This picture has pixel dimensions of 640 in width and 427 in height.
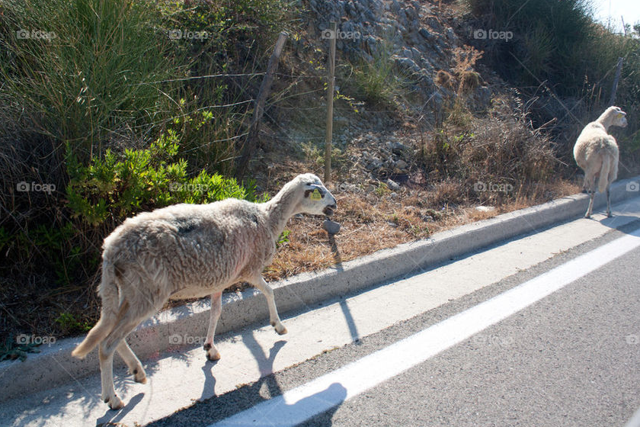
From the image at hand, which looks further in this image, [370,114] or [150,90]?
[370,114]

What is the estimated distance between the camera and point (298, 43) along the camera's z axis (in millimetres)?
8715

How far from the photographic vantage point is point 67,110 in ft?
14.4

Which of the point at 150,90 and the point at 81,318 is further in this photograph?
the point at 150,90

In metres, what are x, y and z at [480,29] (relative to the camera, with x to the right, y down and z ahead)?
(4.34, -4.98, 12.73)

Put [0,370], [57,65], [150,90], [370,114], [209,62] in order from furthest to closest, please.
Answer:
[370,114] → [209,62] → [150,90] → [57,65] → [0,370]

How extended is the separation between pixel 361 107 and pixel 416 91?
5.43ft

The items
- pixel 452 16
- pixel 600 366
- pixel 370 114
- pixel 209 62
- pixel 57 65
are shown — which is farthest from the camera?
pixel 452 16

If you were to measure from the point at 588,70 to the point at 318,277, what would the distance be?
10873 mm

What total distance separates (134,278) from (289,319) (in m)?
1.74

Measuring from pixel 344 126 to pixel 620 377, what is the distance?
582 cm

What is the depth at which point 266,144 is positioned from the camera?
23.9ft

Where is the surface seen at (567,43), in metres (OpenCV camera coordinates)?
(6.47, -4.44, 12.30)

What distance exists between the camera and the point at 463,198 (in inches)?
300

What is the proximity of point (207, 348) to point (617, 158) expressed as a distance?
25.1 feet

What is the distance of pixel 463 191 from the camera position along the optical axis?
778cm

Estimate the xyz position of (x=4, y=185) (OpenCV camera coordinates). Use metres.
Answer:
(-2.73, -0.24, 4.16)

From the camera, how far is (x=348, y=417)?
10.4 ft

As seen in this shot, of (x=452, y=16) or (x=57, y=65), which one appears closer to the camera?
(x=57, y=65)

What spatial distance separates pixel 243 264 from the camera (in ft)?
12.9

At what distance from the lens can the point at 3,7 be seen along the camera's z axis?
5.28 metres

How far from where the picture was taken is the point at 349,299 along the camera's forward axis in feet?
16.3

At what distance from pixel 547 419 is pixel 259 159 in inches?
195
